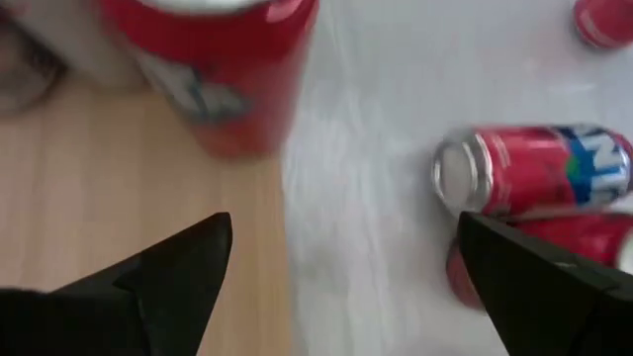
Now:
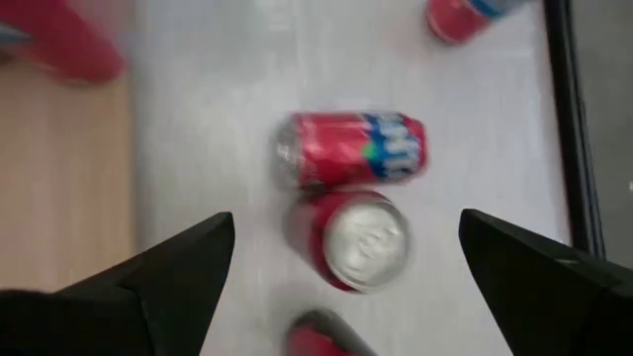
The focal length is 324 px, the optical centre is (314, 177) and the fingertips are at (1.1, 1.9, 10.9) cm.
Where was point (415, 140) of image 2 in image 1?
[624, 154]
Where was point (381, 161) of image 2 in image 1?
[586, 181]
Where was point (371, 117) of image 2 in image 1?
[565, 130]
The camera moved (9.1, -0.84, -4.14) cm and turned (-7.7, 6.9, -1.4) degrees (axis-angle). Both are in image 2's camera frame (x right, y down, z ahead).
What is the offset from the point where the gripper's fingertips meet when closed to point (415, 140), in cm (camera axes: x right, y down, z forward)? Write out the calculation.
Same point in image 1: (624, 154)
Lens distortion: small
Without the rotation = (624, 154) rotated by (7.7, -6.9, 1.4) degrees = (562, 121)
Shift in x = 562 - 415 = 147 px
Pixels from centre = 562 - 314 = 248 px
Depth = (focal length · move right - pixels from centre · move ahead) / shift = (324 · 9.1 - 248 · (-4.14)) / 147 = (2948.4 - (-1026.72)) / 147 = 3975.12 / 147 = 27.0 cm
Right of the camera ≈ 8.6 cm
Down from the camera ≈ -3.1 cm
Offset = (right, down, depth) - fingertips = (8.6, -3.1, 27.0) - (1.1, 1.9, 10.9) = (7.5, -5.0, 16.1) cm
Between the fingers? no
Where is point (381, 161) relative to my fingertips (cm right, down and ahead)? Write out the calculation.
Same point in image 1: (586, 181)
Lens distortion: small
Without the rotation = (586, 181) rotated by (7.7, -6.9, 1.4) degrees = (527, 144)
Shift in x = 527 - 381 = 146 px
Pixels from centre = 527 - 314 = 213 px
Depth = (focal length · move right - pixels from centre · move ahead) / shift = (324 · 9.1 - 213 · (-4.14)) / 146 = (2948.4 - (-881.82)) / 146 = 3830.22 / 146 = 26.2 cm
Right of the camera = (x - centre x) · depth / focal length = (381 - 314) · 26.2 / 324 = 5.4 cm
Down from the camera = (y - centre y) · depth / focal length = (161 - 177) · 26.2 / 324 = -1.3 cm
Offset = (right, down, depth) - fingertips = (5.4, -1.3, 26.2) - (1.1, 1.9, 10.9) = (4.3, -3.2, 15.3) cm
Between the fingers? no
